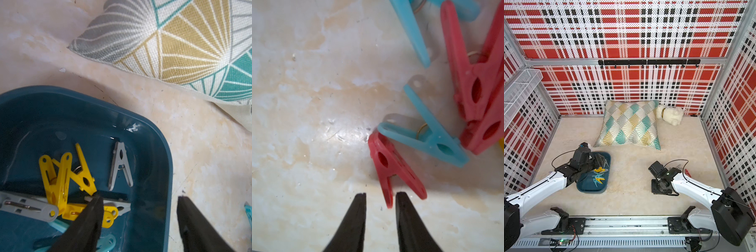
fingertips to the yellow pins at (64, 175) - 89 millimetres.
